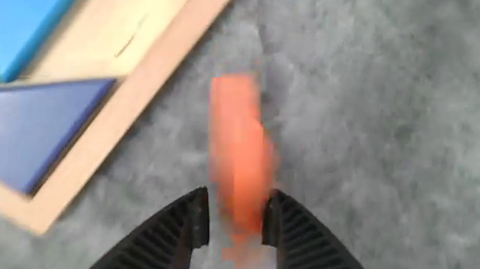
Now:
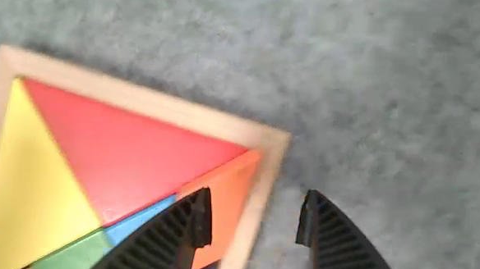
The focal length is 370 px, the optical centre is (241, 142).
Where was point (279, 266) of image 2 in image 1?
[191, 111]
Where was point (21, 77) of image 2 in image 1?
out of view
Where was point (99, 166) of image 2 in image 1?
out of view
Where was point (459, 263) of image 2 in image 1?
[378, 175]
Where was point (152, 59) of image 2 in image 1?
out of view
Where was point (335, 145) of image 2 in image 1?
out of view
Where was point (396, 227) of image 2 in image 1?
[334, 113]
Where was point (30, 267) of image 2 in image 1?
out of view
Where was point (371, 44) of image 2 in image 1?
out of view
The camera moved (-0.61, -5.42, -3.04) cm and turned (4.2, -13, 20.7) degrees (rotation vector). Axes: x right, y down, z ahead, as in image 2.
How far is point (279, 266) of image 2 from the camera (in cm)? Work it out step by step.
In image 1: (191, 111)
Lens distortion: small
Corrected for the turn = (191, 111) rotated by (-4.2, 13, -20.7) degrees = (271, 142)
Disparity in y = 142 - 266 = -124 px
Pixels from centre = 142 - 142 = 0 px
Depth = (focal length * move down - pixels from centre * move ahead) / disparity = (370 * (-5.42) - 0 * (-3.04)) / (-124) = (-2005.4 - 0) / (-124) = -2005.4 / (-124) = 16.2 cm
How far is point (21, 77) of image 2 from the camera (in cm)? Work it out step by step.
In image 1: out of view, so can't triangulate
Depth ~ 14.7 cm
